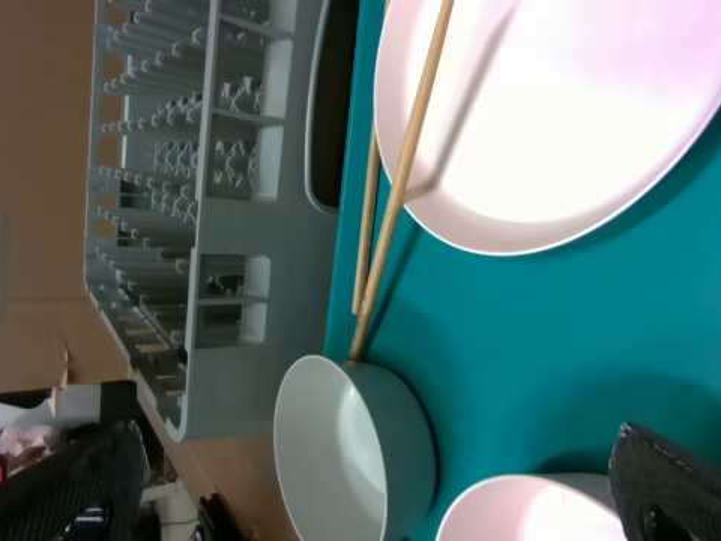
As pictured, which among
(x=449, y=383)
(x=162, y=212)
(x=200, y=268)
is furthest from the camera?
(x=162, y=212)

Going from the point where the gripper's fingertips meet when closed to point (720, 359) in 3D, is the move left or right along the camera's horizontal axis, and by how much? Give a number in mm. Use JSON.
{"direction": "right", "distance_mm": 118}

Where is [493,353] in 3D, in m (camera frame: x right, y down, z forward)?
(0.065, 0.041, 0.236)

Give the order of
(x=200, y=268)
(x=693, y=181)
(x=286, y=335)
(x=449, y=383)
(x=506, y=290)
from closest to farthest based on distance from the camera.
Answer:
(x=693, y=181), (x=506, y=290), (x=449, y=383), (x=200, y=268), (x=286, y=335)

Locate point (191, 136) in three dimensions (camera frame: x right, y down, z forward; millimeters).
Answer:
(-184, -147, 536)

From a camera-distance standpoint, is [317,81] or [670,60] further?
[317,81]

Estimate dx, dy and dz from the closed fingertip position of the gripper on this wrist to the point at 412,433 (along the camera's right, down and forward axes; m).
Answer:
(0.024, 0.050, 0.158)

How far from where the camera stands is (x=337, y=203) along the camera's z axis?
1.106 ft

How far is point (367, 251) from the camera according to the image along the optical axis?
1.036 ft

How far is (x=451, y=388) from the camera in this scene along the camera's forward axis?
0.258 metres

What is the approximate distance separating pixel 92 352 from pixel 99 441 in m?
0.845

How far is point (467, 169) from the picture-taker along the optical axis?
245mm

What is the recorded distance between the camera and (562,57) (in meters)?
0.203

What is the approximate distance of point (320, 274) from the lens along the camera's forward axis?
34.3 centimetres

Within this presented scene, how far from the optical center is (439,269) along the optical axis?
0.266 m

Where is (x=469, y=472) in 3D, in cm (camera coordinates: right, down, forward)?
(5.6, 10.3, 24.7)

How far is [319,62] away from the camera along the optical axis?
312mm

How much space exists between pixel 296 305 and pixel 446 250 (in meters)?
0.124

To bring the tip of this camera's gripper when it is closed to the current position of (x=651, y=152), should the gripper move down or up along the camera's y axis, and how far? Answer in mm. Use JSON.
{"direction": "up", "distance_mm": 77}

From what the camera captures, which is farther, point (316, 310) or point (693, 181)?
point (316, 310)

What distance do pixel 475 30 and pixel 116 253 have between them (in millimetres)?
595

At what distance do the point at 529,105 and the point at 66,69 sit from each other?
763mm

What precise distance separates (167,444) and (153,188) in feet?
1.193

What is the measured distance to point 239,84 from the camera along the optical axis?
0.979 feet

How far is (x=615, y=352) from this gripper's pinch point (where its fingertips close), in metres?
0.134

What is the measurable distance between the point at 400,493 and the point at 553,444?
7.7 centimetres

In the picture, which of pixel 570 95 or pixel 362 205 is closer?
pixel 570 95
